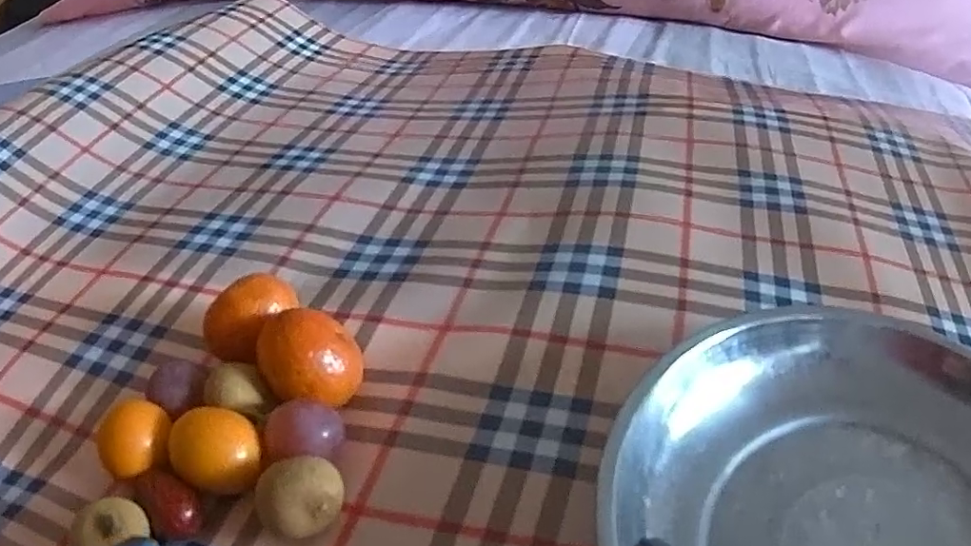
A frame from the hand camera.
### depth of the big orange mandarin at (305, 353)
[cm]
26.5

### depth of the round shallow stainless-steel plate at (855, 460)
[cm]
22.9

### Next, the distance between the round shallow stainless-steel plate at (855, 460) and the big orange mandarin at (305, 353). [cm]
21.5

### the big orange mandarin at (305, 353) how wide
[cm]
4.1

